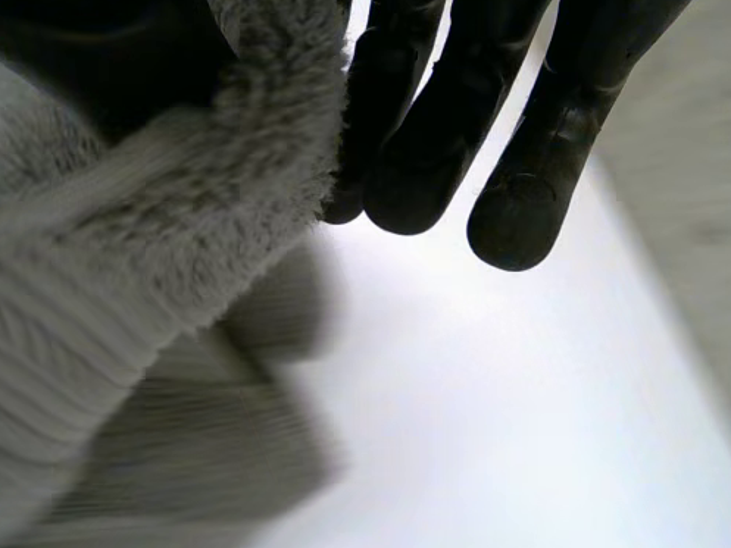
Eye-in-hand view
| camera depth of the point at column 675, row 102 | 24.3 inches |
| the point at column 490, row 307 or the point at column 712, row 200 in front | the point at column 490, row 307 |
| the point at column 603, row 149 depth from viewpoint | 26.5 inches |
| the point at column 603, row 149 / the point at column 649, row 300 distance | 7.1 inches |
